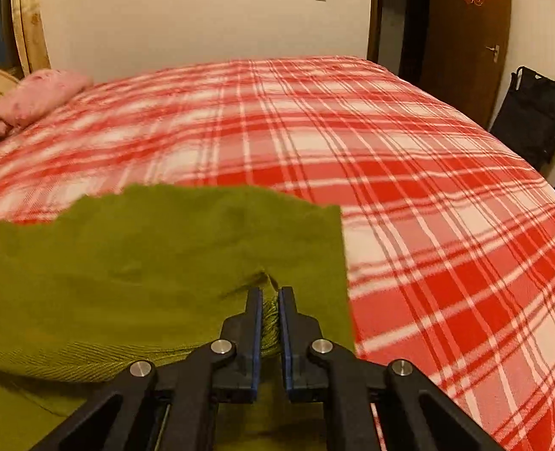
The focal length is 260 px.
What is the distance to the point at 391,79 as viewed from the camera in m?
0.698

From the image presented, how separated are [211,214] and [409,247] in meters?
0.173

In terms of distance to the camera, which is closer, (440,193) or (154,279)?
(154,279)

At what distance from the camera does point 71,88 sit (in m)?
0.782

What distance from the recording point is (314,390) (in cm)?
6.3

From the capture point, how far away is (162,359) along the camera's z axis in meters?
0.120

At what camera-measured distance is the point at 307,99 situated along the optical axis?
1.594 feet

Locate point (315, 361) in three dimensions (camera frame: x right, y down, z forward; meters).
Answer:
(0.012, 0.042, 0.072)

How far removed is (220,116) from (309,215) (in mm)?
297

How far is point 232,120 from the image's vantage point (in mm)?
390

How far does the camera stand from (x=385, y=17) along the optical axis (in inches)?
102.84

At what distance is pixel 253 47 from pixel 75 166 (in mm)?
1758

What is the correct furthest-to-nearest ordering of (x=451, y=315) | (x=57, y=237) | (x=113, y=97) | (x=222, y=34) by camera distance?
(x=222, y=34) > (x=113, y=97) > (x=57, y=237) > (x=451, y=315)

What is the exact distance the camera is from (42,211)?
0.242 metres

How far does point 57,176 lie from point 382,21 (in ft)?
13.443

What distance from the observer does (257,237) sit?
0.191 meters

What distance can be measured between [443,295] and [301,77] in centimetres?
67.7

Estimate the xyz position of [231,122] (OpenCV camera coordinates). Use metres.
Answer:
(-0.071, -0.161, 0.384)

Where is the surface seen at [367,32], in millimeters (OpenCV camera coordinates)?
(762, -1596, 1652)

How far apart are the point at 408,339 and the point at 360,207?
13.6 centimetres

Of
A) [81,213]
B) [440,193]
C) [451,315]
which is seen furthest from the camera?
[440,193]

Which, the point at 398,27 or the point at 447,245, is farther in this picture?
the point at 398,27

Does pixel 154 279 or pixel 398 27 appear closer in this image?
pixel 154 279
